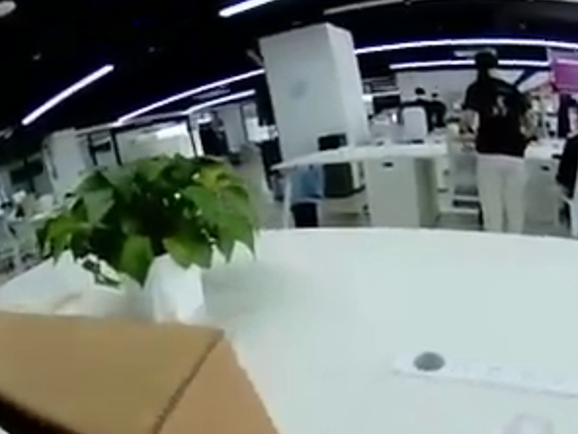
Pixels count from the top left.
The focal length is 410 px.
I'd like the distance from the camera to pixel (336, 208).
=> About 15.0 feet
Okay, pixel (336, 405) versus pixel (268, 8): which one's closer to the camera?
=> Pixel (336, 405)
How far back from the lens is pixel (321, 118)?
=> About 18.5 feet
